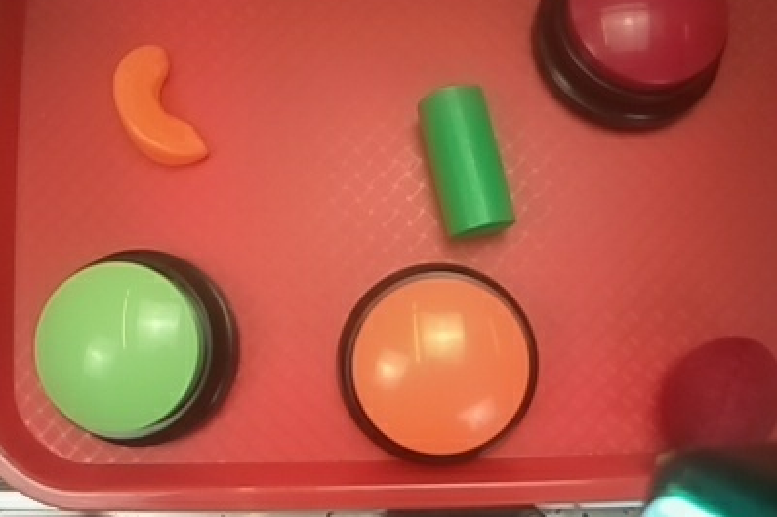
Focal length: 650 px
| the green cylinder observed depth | 29 cm |
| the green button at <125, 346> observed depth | 28 cm |
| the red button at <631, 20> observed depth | 28 cm |
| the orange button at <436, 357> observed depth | 27 cm |
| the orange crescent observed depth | 31 cm |
